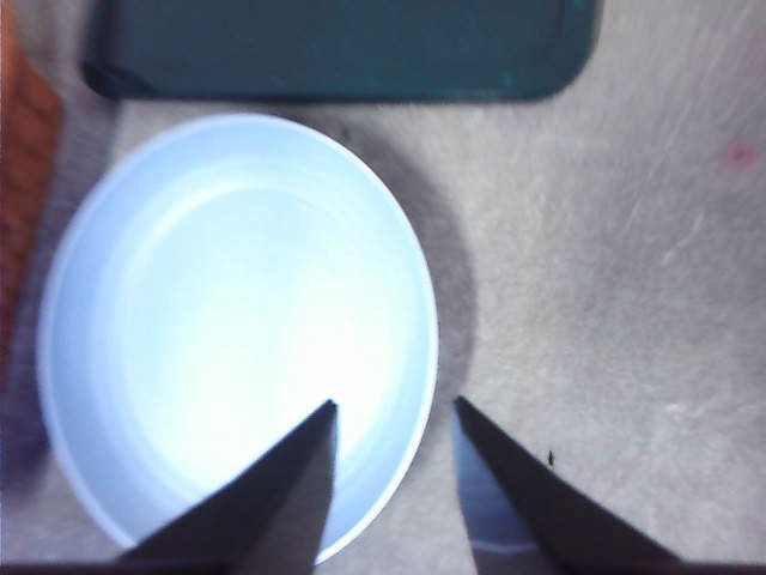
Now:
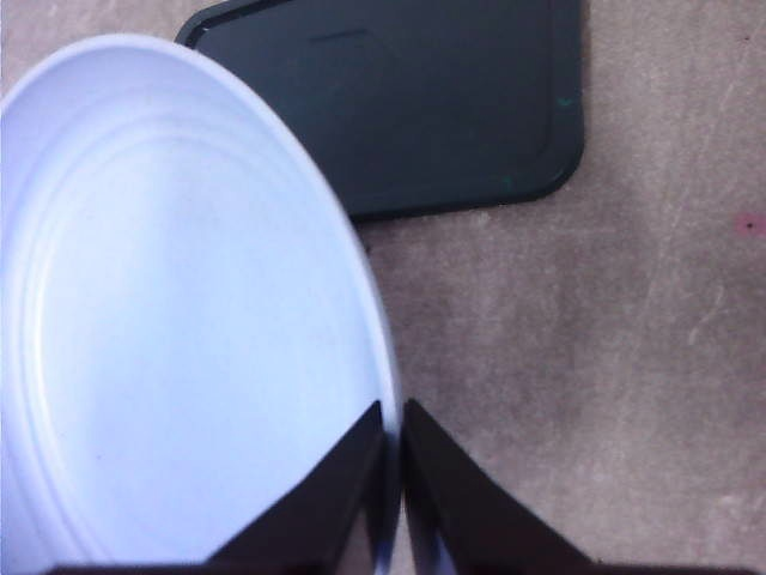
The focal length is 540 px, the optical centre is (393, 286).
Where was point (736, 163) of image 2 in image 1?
[738, 90]
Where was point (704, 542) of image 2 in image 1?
[647, 441]
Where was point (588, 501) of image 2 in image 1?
[546, 400]
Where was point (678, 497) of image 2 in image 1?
[629, 402]
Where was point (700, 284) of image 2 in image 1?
[683, 208]
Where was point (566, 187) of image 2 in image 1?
[567, 93]
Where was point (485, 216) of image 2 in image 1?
[478, 113]
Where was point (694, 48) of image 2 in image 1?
out of view
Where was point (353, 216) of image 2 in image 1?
[333, 95]
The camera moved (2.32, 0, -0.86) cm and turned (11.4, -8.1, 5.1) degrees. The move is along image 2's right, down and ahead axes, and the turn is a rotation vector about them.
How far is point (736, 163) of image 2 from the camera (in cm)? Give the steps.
Same point in image 1: (738, 90)
Lens distortion: small
With the camera's turn undone = (738, 90) rotated by (-11.4, 8.1, -5.1) degrees = (816, 157)
Disparity in x = 816 - 736 = 80 px
Pixels from centre = 816 - 393 = 423 px
Depth = (focal length * move right - pixels from centre * move ahead) / disparity = (540 * 2.32 - 423 * (-0.86)) / 80 = (1252.8 - (-363.78)) / 80 = 1616.58 / 80 = 20.2 cm
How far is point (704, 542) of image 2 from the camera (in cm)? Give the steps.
Same point in image 1: (647, 441)
Lens distortion: small
With the camera's turn undone = (647, 441) rotated by (-11.4, 8.1, -5.1) degrees = (795, 554)
Disparity in x = 795 - 704 = 91 px
Pixels from centre = 795 - 393 = 402 px
Depth = (focal length * move right - pixels from centre * move ahead) / disparity = (540 * 2.32 - 402 * (-0.86)) / 91 = (1252.8 - (-345.72)) / 91 = 1598.52 / 91 = 17.6 cm
